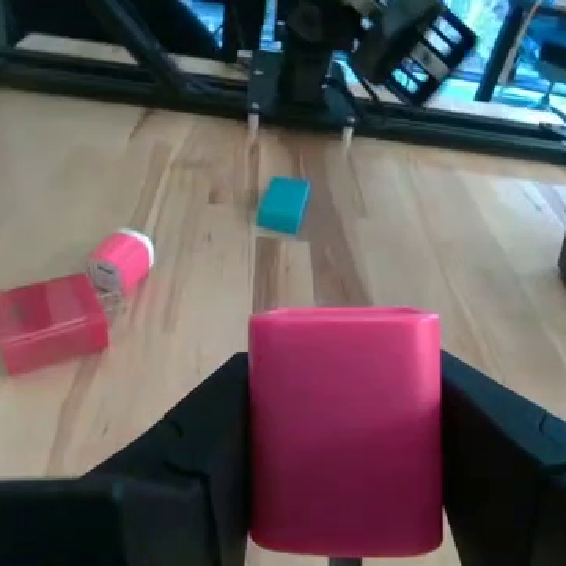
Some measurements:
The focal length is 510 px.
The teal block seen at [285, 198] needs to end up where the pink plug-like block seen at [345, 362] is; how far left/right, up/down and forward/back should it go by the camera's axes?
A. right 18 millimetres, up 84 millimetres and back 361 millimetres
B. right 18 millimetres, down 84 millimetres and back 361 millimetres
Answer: B.
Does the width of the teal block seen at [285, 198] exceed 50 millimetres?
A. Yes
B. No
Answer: B.
